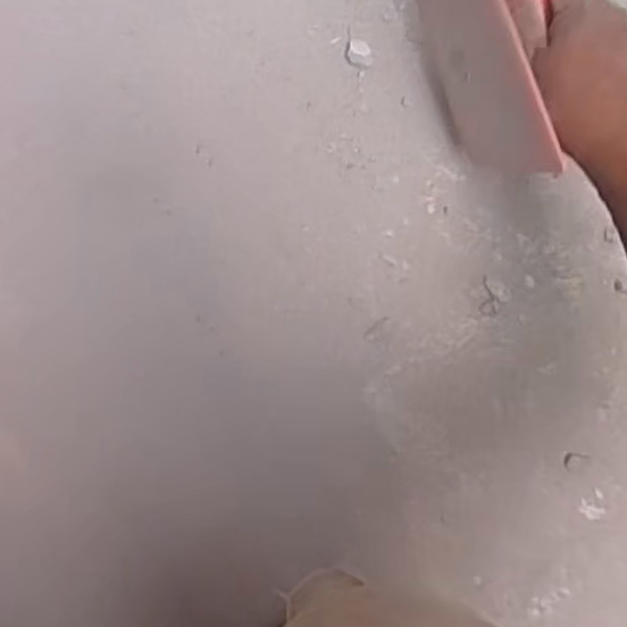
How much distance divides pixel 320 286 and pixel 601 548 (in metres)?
0.32

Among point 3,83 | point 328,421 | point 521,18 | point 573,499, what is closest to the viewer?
point 521,18

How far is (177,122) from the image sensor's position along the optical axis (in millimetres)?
520

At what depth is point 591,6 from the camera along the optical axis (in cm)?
42.3

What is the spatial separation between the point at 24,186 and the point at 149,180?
8.8 centimetres

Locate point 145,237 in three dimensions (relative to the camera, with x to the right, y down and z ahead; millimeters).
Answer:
(-122, -56, 535)

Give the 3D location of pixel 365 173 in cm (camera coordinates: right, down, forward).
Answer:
(3.7, -10.6, 55.7)

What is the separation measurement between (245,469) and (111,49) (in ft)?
1.05

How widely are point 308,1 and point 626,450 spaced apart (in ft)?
1.41

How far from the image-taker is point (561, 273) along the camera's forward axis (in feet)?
1.98

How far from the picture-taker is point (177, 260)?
0.54m

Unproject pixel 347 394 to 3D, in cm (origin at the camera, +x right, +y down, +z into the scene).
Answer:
(2.3, 5.9, 58.6)

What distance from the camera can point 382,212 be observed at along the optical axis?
56.6 cm

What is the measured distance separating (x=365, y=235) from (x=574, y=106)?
0.629ft

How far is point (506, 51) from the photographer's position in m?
0.42

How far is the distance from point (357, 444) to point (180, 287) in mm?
181

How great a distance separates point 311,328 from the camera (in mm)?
571

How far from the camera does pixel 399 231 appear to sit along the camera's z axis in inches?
22.46

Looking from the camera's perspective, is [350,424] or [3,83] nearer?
[3,83]

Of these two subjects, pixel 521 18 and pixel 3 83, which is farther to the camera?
pixel 3 83

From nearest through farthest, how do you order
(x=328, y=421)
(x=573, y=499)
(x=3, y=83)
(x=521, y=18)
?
(x=521, y=18) → (x=3, y=83) → (x=328, y=421) → (x=573, y=499)

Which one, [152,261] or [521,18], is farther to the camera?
[152,261]

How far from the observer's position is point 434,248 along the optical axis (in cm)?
57.9
